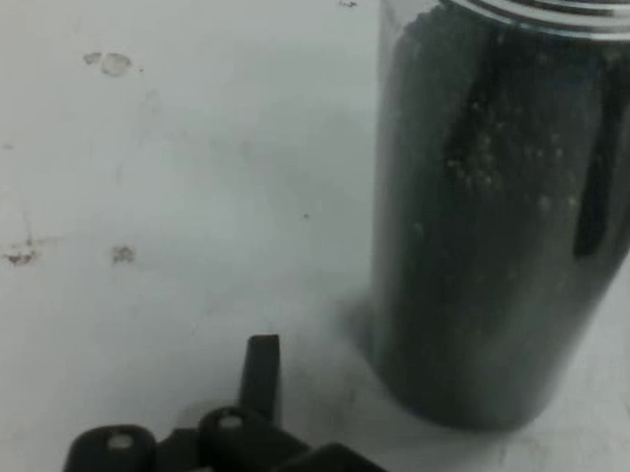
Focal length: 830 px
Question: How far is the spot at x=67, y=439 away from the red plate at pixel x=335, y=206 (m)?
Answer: not in frame

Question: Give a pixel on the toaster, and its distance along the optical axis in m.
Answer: no toaster in view

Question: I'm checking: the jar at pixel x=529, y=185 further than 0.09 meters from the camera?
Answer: yes

